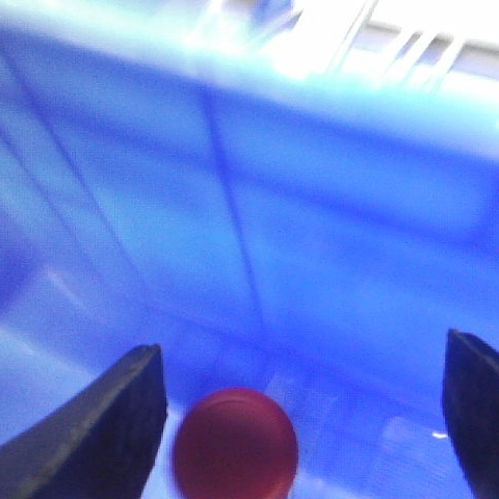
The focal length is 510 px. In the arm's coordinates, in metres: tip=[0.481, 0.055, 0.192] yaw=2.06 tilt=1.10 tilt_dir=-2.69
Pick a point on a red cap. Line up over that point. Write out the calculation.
Red cap: pixel (235, 442)
Where the gripper would land: (293, 461)
Offset right in the image ~ -0.019 m
Offset up in the image ~ 0.005 m
Image right, in the arm's axes = (cos(yaw), sin(yaw)) = (cos(2.06), sin(2.06)) = (-0.470, 0.883)
Image up, in the arm's axes = (-sin(yaw), cos(yaw)) = (-0.883, -0.470)
Move = offset right * image right + offset up * image up = -0.019 * (-0.470, 0.883) + 0.005 * (-0.883, -0.470) = (0.005, -0.019) m
New position = tip + move = (0.481, 0.055) + (0.005, -0.019) = (0.486, 0.036) m
Distance to move = sqrt(0.005**2 + (-0.019)**2) = 0.01965 m
Already lined up (within 0.02 m)? 0.01965 < 0.02, so yes
